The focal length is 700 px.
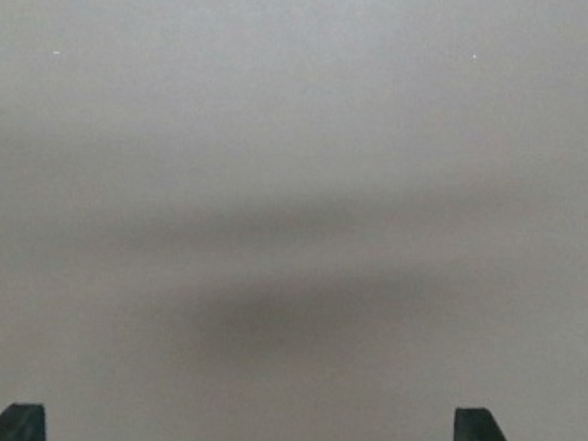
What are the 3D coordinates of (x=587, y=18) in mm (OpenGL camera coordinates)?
(228, 157, -524)

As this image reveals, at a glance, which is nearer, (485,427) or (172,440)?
(485,427)

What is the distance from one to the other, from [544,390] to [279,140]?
1.019ft

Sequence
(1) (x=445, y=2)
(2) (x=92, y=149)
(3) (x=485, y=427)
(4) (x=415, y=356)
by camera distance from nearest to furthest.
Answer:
(3) (x=485, y=427)
(1) (x=445, y=2)
(2) (x=92, y=149)
(4) (x=415, y=356)

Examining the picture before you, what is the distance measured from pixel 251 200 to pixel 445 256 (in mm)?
166

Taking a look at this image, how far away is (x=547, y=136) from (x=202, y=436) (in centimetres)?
38.7

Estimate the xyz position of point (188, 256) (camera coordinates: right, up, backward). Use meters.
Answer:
(-0.087, -0.029, -0.580)

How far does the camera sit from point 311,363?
0.601 metres

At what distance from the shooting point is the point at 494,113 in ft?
1.785

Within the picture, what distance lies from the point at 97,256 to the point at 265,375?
0.175m

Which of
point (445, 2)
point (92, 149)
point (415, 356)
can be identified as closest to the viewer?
point (445, 2)

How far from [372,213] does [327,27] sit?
15.3 centimetres

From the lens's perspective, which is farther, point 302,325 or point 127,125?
point 302,325

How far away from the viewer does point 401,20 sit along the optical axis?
528mm

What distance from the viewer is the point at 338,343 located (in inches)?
23.46

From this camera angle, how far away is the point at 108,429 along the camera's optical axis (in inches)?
24.46

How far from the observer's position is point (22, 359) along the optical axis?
1.991 ft

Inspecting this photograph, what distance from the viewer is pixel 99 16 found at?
0.532m

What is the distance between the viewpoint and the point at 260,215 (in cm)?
56.9

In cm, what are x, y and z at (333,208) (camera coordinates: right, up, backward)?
(3.2, 1.1, -56.7)

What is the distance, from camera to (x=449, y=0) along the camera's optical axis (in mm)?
523

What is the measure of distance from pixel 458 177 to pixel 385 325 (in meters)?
0.139

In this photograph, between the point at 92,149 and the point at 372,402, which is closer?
the point at 92,149
